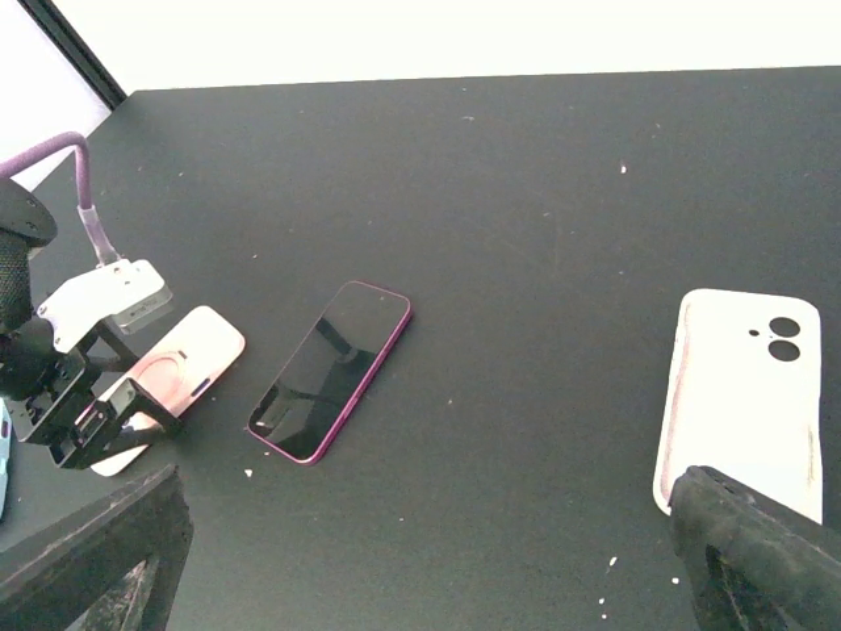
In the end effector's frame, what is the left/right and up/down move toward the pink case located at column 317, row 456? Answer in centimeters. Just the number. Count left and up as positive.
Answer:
(7.4, -17.0)
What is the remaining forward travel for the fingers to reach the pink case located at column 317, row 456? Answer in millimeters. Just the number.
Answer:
204
